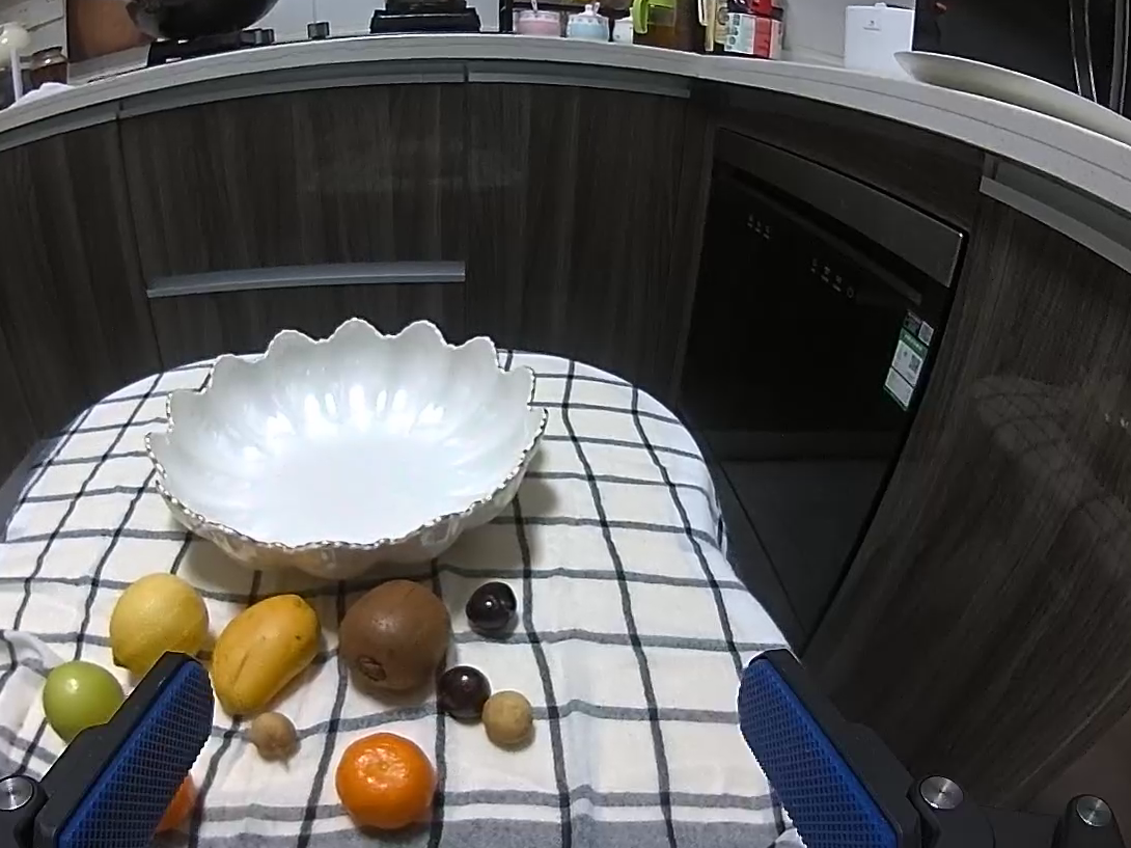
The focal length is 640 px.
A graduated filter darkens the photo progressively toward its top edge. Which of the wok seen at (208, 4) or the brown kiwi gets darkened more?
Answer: The wok.
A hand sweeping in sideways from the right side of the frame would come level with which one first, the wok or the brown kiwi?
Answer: The brown kiwi.
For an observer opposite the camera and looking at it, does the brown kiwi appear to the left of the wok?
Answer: Yes.
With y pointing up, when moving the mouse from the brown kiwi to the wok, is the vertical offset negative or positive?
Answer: Positive.
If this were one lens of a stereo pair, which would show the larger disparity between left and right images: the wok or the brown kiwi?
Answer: The brown kiwi.
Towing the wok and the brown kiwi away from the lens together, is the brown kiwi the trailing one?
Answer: Yes.
